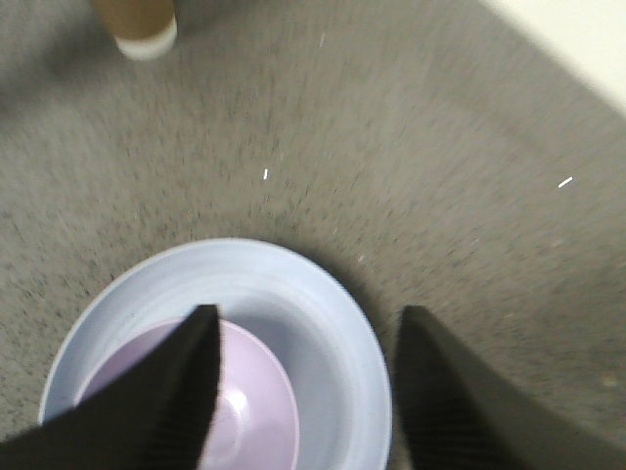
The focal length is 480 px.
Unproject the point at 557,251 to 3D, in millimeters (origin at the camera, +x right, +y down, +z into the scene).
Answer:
(190, 26, 381)

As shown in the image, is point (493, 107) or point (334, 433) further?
point (493, 107)

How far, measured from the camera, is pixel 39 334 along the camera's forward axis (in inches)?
13.63

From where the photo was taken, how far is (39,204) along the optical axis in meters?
0.388

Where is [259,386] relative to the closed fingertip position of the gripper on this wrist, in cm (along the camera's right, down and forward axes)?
(-3.6, 8.2, 20.0)

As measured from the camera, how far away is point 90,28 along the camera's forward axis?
0.467 meters

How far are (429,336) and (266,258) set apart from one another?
0.255 metres

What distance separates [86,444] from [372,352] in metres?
0.271

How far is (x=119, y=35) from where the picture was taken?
40.8 centimetres

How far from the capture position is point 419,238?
1.258 feet

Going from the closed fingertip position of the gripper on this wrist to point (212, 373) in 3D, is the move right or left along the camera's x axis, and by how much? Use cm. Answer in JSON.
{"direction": "left", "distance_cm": 2.2}

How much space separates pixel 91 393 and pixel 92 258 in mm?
121

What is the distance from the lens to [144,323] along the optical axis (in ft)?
1.108

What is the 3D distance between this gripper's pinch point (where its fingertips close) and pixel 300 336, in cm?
22.5

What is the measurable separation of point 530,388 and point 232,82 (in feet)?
1.140

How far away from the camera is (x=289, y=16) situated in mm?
481

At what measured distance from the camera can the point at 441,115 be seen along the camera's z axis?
1.427 ft

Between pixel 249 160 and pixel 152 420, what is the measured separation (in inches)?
13.84

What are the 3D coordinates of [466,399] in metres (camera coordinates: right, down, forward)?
(0.024, 0.029, 0.077)

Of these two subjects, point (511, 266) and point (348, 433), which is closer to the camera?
point (348, 433)

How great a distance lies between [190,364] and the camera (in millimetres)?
88

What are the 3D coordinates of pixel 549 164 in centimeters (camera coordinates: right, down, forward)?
(20.0, -4.5, 41.4)

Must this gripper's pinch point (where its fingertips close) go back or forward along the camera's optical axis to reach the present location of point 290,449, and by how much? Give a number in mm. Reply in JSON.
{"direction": "forward", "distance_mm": 170}

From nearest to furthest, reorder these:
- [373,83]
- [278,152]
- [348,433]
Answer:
[348,433]
[278,152]
[373,83]

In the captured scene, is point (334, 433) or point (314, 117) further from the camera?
point (314, 117)

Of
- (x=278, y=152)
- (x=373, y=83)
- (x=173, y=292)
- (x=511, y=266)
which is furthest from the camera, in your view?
(x=373, y=83)

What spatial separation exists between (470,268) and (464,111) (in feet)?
0.492
